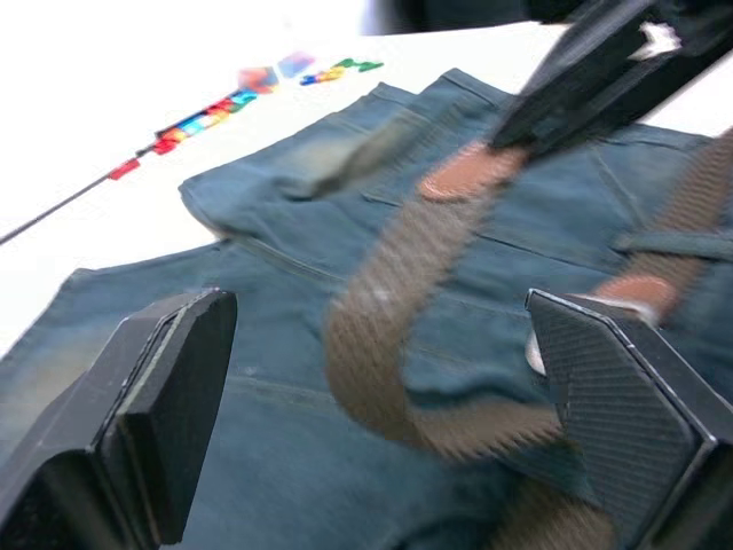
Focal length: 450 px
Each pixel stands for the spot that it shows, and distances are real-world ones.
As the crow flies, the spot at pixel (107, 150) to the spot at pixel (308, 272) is 44.2 cm.
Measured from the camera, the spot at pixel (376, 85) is 52.3 cm away.
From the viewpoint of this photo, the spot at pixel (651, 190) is 26.7 cm away.
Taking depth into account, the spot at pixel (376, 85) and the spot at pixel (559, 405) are 49.8 cm apart.
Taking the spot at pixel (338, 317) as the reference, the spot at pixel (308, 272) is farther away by 18.1 cm.
